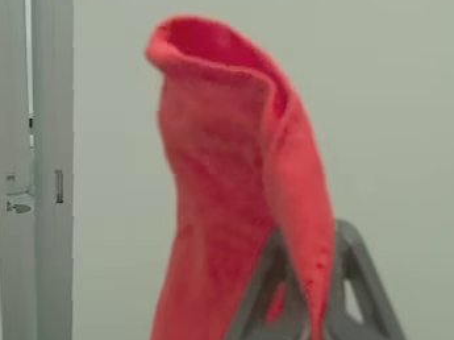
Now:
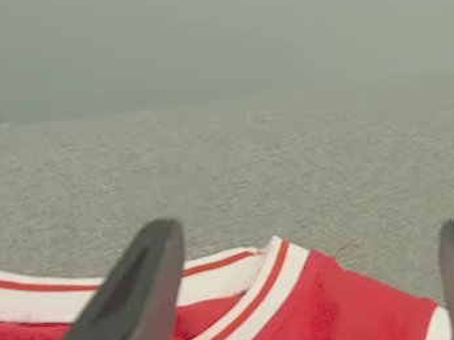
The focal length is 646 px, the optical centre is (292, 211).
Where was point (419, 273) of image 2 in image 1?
out of view
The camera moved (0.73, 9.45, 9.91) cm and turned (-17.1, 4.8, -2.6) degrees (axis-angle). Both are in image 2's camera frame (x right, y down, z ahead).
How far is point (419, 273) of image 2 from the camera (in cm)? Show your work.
Match in image 1: out of view, so can't triangulate
Estimated depth ≈ 29.6 cm
